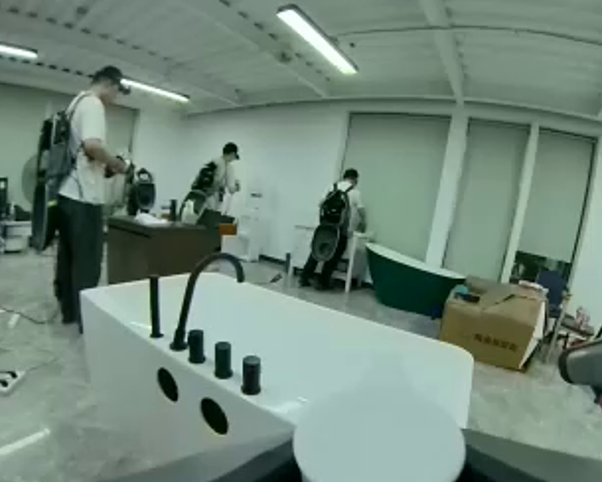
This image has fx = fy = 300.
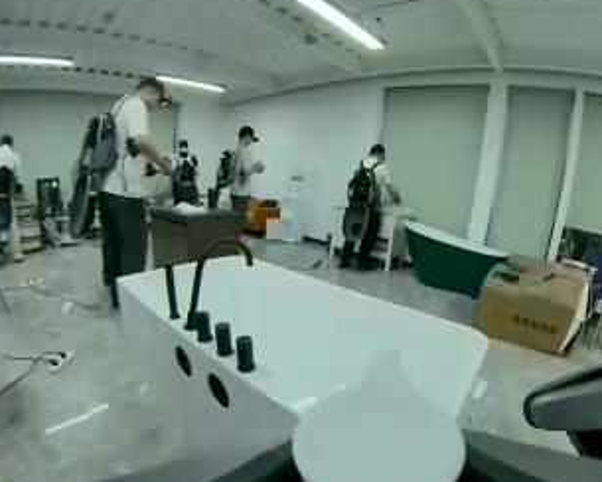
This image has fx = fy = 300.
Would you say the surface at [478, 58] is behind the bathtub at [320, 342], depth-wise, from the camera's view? yes
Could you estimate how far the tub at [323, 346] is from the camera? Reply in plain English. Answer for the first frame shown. Its depth is about 0.94 m.
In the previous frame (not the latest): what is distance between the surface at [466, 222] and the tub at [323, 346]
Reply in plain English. Best guess: 3.36 m.
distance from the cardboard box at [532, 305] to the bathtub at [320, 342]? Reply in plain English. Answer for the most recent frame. I'd say 1.84 m.
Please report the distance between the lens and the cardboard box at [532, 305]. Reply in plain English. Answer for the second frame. That's 1.73 m.
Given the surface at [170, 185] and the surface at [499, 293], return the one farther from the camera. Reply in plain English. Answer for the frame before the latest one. The surface at [170, 185], I'd say.
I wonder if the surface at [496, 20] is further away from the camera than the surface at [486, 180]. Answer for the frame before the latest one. no
